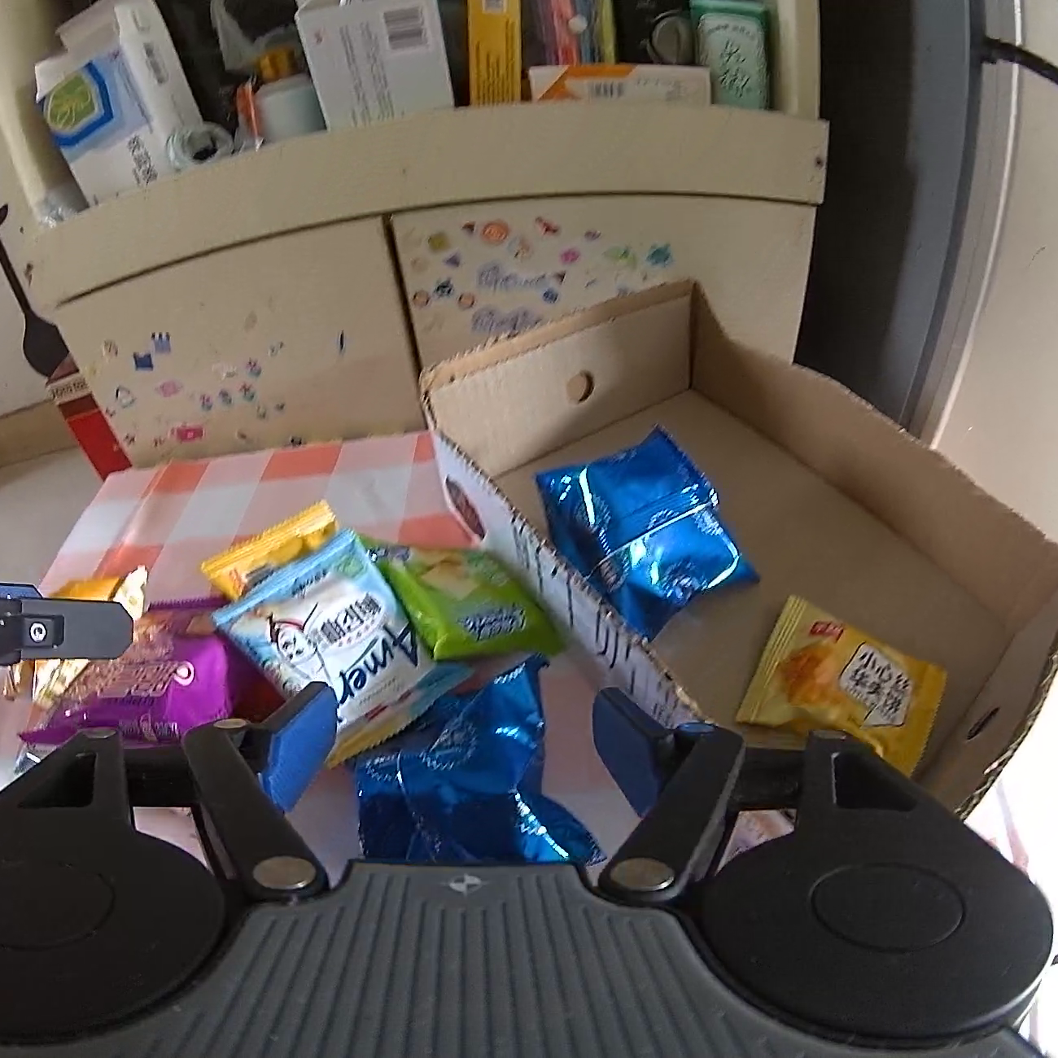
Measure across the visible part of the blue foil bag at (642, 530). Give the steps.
Actual span ≈ 7.1 cm
Edges: (600, 458), (686, 605)
Span in pixels = √((686 − 600)² + (605 − 458)²) = 170 px
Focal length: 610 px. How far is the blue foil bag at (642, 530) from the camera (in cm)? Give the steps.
Depth = focal length × actual span ÷ span in pixels = 610 × 7.1 ÷ 170 = 25.5 cm
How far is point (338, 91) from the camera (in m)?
0.256
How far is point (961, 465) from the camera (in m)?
0.293
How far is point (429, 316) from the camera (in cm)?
36.0
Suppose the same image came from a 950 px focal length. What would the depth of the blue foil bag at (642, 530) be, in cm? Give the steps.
Depth = focal length × actual span ÷ span in pixels = 950 × 7.1 ÷ 170 = 39.7 cm
